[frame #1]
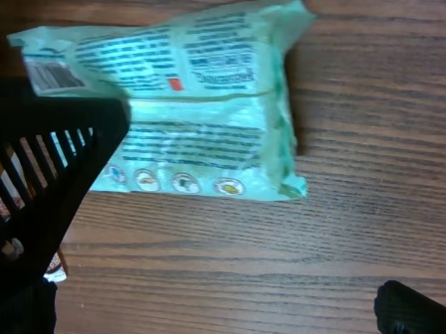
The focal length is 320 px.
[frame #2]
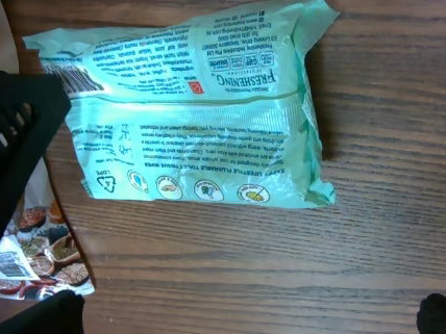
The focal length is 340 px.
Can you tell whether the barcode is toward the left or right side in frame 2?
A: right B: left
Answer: B
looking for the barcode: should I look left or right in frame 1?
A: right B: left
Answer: B
